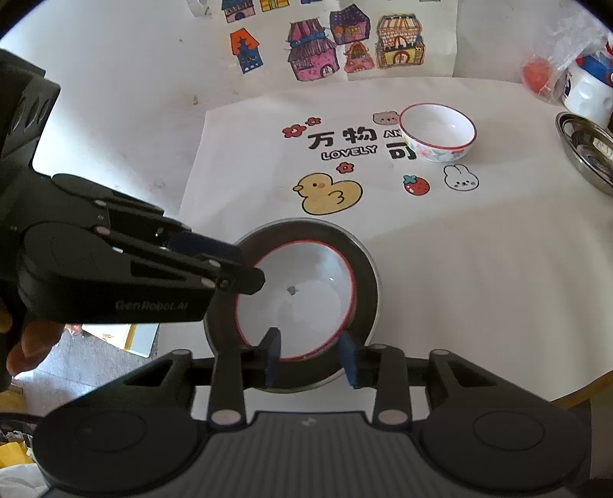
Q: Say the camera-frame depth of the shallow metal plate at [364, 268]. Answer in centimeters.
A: 16.4
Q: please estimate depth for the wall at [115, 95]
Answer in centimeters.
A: 36.1
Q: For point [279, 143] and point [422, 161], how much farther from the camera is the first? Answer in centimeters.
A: 5.8
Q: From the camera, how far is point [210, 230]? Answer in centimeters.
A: 29.8
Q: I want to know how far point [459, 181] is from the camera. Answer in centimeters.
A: 26.5
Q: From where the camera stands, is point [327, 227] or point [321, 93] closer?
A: point [327, 227]
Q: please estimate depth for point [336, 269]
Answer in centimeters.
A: 17.8
